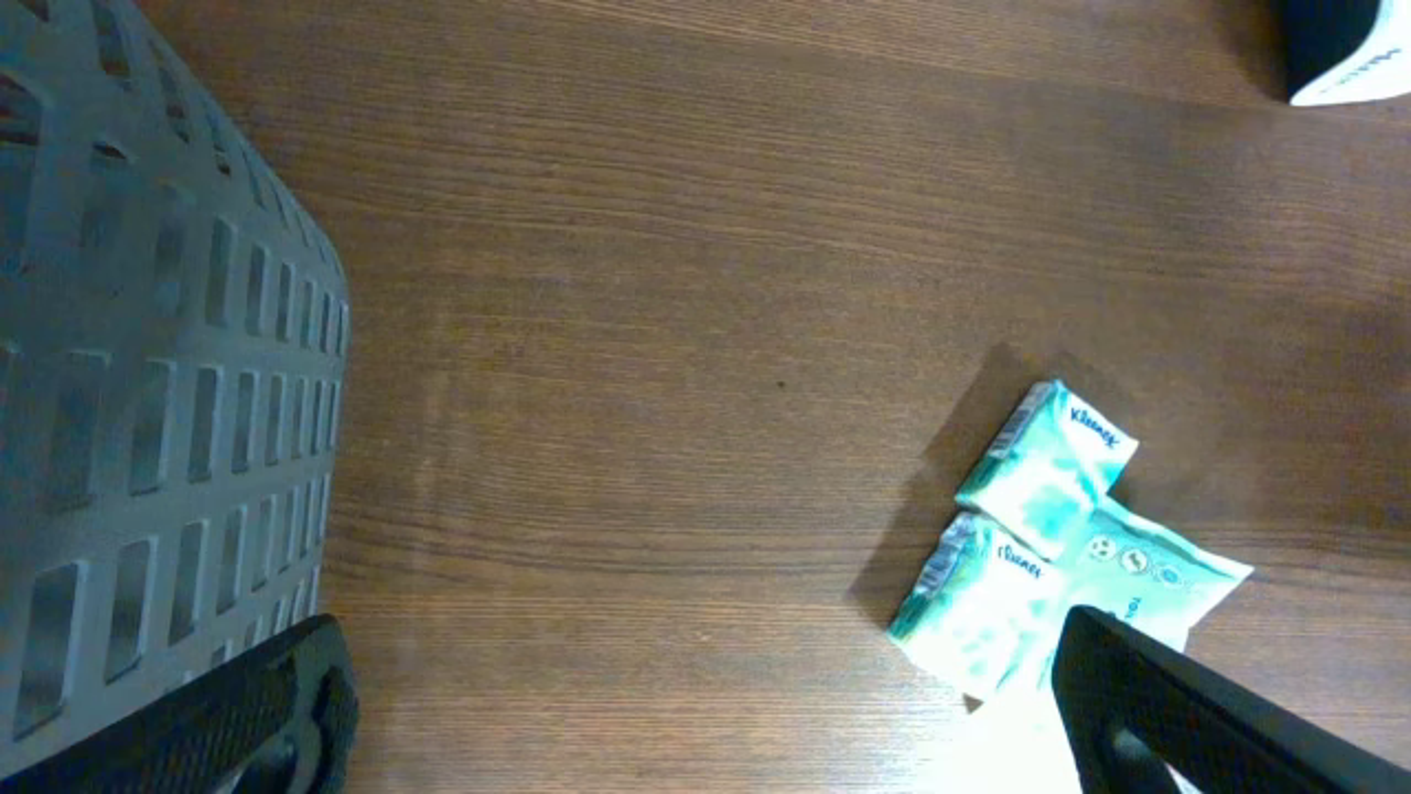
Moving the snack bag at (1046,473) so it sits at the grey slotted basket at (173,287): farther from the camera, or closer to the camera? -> closer
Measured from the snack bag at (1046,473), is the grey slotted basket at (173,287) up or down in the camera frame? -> up
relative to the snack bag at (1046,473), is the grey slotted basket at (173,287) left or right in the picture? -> left
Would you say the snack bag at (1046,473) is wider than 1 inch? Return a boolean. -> true
